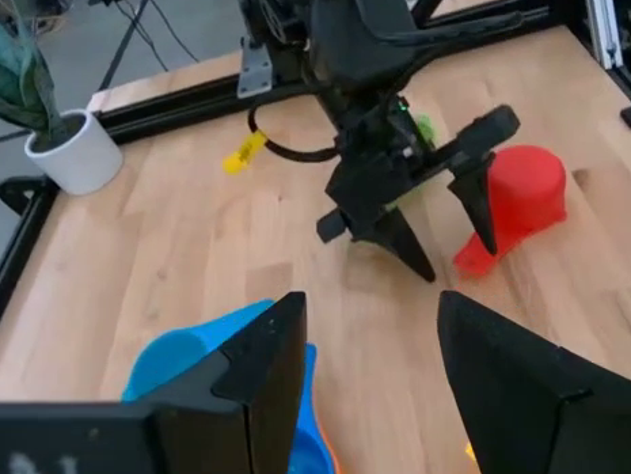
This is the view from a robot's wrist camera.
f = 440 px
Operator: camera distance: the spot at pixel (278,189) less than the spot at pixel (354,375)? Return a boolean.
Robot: False
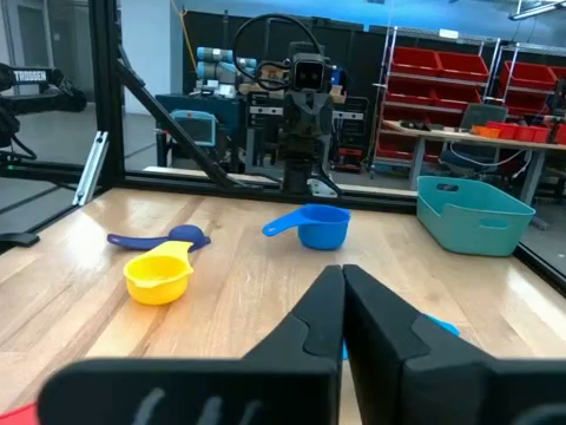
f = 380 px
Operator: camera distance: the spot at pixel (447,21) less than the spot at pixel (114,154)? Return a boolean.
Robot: False
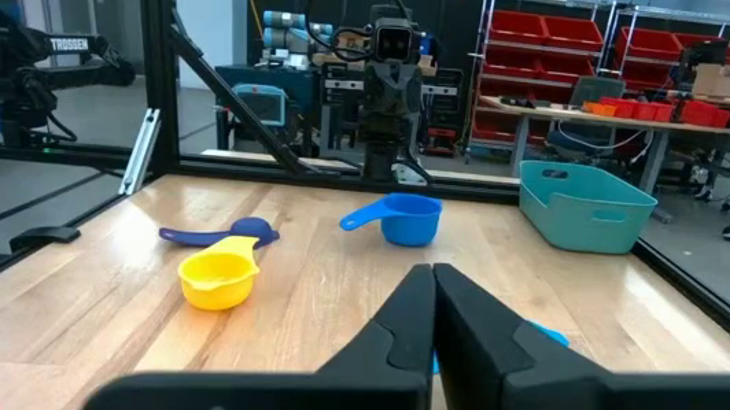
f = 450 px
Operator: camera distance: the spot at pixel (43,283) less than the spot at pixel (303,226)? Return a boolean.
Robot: True
